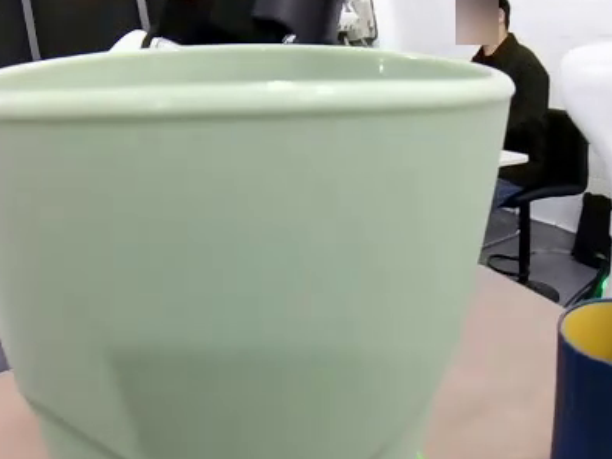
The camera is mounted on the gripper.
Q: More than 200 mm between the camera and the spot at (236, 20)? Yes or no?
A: Yes
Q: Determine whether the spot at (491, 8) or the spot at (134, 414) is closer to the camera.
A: spot at (134, 414)
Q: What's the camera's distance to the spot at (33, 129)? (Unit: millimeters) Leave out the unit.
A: 50
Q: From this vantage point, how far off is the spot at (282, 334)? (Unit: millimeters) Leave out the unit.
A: 61
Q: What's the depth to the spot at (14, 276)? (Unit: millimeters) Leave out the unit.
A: 61
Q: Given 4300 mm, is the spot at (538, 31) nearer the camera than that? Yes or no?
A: Yes
